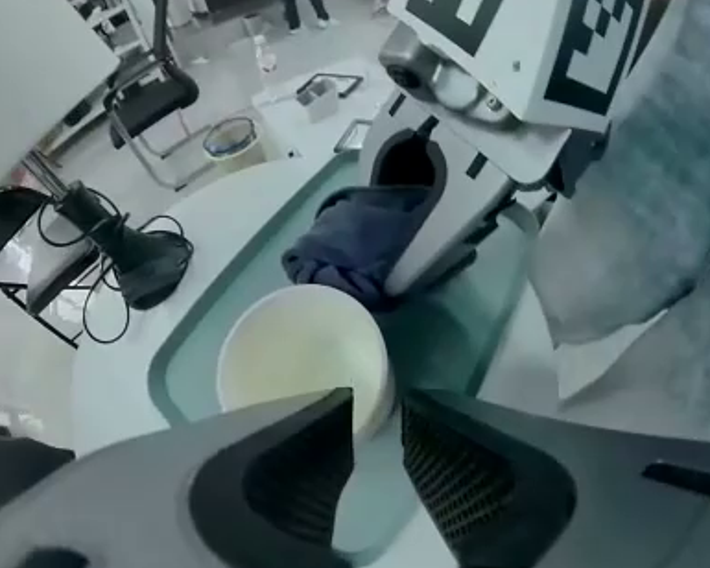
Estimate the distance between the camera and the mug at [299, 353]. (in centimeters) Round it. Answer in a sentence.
The mug at [299, 353] has a depth from the camera of 13 cm.
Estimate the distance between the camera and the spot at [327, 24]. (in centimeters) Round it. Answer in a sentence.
The spot at [327, 24] has a depth from the camera of 254 cm.
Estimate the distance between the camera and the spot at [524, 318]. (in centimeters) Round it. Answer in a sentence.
The spot at [524, 318] has a depth from the camera of 20 cm.
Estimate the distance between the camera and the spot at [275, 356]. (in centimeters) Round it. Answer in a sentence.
The spot at [275, 356] has a depth from the camera of 13 cm.
